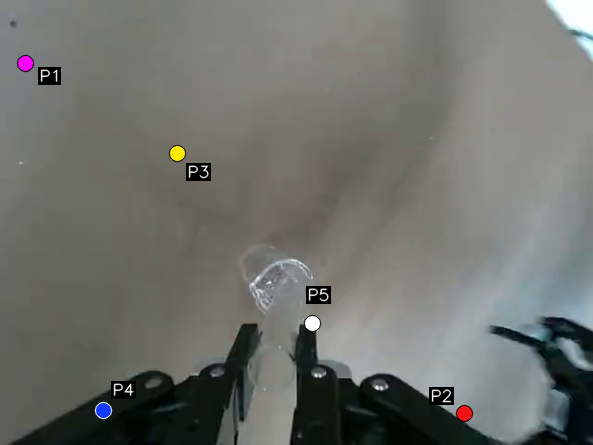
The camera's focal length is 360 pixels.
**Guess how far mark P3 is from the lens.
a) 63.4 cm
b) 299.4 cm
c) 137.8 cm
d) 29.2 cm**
d) 29.2 cm

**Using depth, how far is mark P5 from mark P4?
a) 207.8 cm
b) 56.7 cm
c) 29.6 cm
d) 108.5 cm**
c) 29.6 cm

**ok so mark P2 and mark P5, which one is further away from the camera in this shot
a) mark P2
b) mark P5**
a) mark P2

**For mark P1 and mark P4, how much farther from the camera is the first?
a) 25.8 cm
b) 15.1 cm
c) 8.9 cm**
b) 15.1 cm

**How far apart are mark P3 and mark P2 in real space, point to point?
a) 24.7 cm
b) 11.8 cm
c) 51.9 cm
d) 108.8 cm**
c) 51.9 cm

